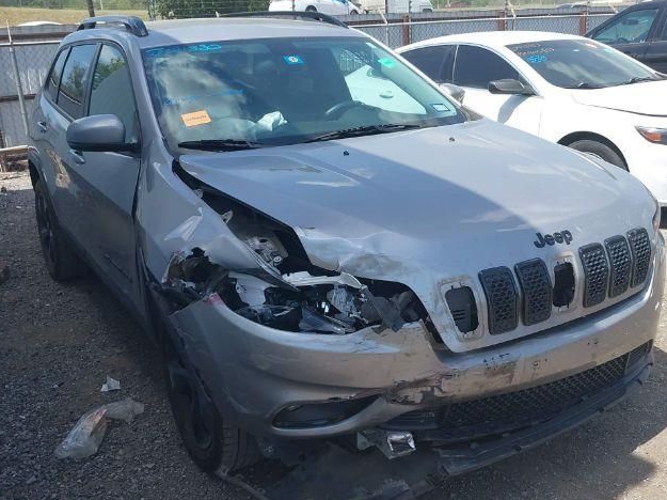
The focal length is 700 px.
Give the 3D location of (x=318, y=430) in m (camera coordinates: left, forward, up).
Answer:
(0.05, 2.38, -0.61)

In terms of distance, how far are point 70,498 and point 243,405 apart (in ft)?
3.59

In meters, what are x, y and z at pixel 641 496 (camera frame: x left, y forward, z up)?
(-1.27, 2.87, -1.02)

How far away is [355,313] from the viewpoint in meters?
2.42

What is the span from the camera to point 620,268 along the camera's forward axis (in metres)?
2.76

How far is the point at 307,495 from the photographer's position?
2.49 meters

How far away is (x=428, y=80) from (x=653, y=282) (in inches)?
79.3

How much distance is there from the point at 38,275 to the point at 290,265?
155 inches

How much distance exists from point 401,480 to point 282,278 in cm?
83

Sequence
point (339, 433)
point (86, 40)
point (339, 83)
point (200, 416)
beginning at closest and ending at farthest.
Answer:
point (339, 433) → point (200, 416) → point (339, 83) → point (86, 40)

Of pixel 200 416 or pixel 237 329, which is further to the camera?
pixel 200 416

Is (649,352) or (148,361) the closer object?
(649,352)

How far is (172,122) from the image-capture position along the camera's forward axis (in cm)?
337

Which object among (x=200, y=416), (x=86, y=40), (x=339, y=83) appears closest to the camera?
(x=200, y=416)

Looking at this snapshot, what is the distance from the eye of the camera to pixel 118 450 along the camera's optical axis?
3.34 metres

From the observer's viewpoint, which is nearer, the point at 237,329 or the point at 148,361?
the point at 237,329

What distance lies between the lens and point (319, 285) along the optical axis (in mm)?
2500

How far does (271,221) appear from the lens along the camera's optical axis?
108 inches

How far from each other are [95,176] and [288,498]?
2.23m

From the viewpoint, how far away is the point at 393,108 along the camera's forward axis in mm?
3910

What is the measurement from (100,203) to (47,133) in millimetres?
1517

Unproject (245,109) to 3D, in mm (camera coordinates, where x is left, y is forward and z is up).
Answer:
(439, 3539, 704)

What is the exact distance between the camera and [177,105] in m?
3.47
